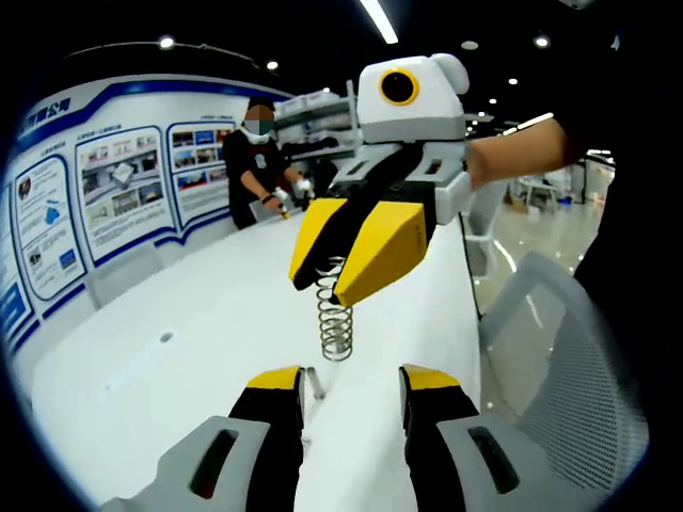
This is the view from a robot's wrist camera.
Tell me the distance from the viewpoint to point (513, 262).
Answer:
2022 millimeters
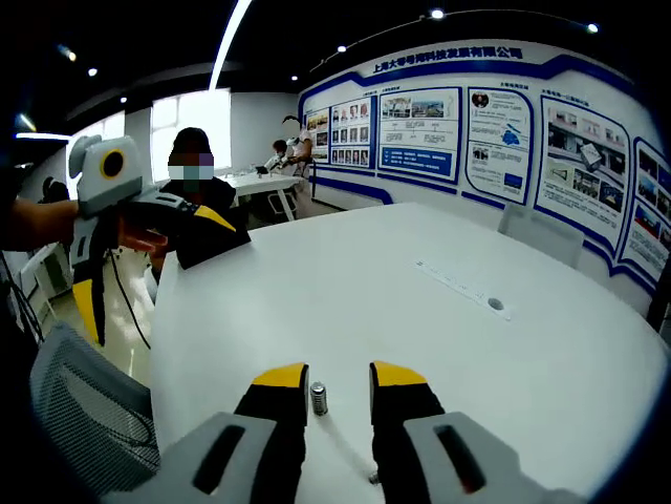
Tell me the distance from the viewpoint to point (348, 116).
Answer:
2891 millimeters
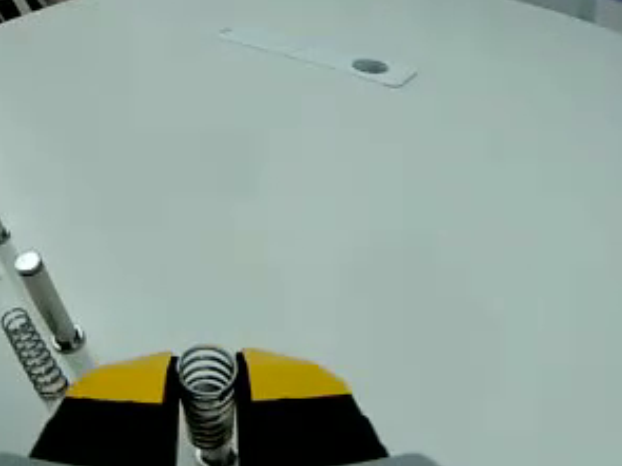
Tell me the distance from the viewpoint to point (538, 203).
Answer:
286 millimeters
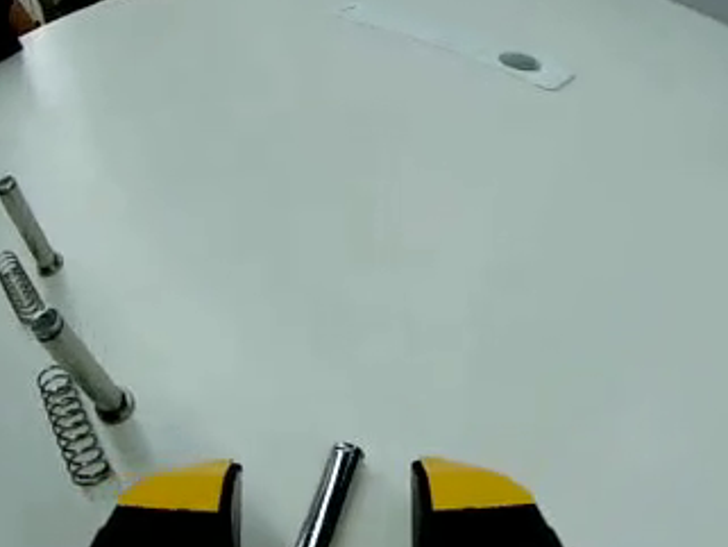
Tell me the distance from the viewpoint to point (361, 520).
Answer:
141 millimeters
